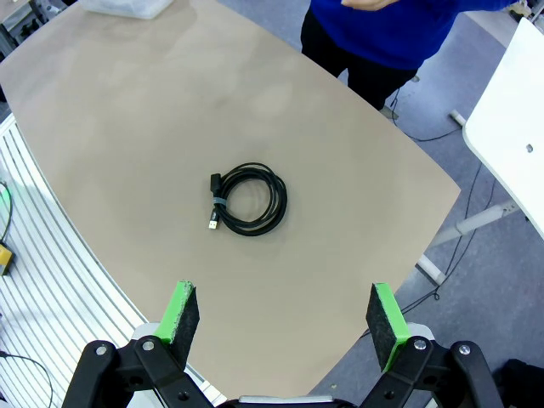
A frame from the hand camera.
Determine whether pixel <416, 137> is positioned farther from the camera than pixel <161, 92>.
Yes.

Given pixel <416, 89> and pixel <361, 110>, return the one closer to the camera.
pixel <361, 110>

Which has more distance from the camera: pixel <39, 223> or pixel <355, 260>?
pixel <39, 223>

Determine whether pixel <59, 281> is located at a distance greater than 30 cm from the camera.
Yes.

